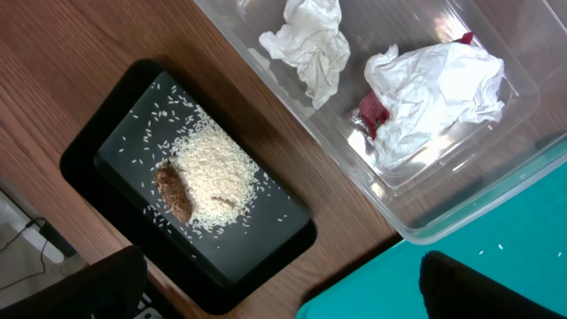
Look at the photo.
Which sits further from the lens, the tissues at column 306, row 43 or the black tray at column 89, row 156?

The black tray

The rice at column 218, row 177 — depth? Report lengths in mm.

348 millimetres

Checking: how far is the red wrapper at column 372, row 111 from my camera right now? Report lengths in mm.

276 millimetres

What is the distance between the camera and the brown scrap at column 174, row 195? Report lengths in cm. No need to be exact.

34 centimetres

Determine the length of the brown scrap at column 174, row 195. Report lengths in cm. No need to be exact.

7 centimetres

